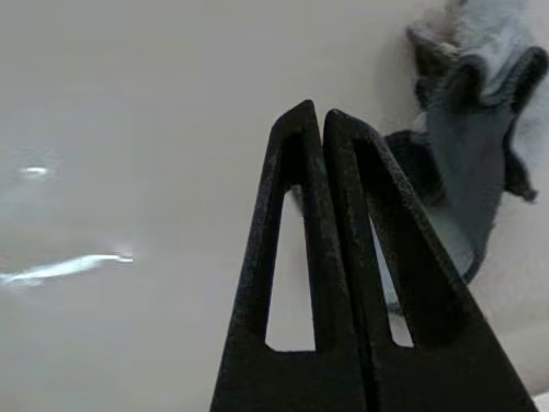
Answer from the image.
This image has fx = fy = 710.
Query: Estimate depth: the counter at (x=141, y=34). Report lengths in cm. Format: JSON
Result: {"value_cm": 33.5}
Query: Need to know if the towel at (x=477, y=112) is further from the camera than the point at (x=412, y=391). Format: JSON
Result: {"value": true}
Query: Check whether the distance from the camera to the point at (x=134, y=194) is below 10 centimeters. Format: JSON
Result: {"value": false}
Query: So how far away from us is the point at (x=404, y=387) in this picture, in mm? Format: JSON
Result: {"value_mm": 78}
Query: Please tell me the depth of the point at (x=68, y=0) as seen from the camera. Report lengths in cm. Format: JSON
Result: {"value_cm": 33.4}
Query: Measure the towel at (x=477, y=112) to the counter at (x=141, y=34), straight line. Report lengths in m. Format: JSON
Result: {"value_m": 0.162}
